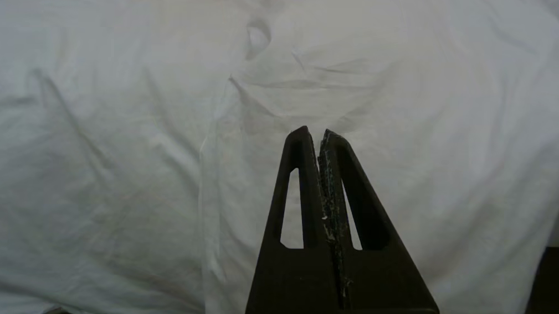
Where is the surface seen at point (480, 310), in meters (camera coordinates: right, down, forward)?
(0.211, 0.161, 0.363)

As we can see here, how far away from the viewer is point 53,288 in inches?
20.13

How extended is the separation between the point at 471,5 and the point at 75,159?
504mm

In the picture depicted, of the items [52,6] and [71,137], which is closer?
[71,137]

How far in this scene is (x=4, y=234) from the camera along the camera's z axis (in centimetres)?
47.6

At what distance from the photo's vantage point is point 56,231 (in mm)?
487

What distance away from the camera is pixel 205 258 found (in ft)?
1.445

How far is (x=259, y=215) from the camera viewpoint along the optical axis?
1.205ft

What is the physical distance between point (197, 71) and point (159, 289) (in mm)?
317

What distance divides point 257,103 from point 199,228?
190mm

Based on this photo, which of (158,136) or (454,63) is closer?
(454,63)

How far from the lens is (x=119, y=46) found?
1.499ft

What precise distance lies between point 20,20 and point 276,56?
379 millimetres

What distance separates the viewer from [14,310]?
0.538m

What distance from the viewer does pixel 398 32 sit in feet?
1.184

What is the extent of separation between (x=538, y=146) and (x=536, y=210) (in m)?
0.060

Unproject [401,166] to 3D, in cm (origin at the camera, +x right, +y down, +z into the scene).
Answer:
(11.6, 0.9, 33.4)

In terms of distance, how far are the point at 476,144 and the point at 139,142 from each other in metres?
0.364

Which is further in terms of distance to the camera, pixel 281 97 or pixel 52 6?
pixel 52 6

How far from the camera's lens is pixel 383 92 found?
0.345 m

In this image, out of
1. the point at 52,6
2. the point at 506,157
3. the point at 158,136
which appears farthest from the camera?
the point at 52,6

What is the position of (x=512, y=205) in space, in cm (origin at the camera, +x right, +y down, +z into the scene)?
(21.4, 4.4, 31.8)

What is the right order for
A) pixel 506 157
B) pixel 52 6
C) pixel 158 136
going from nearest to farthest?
pixel 506 157, pixel 158 136, pixel 52 6
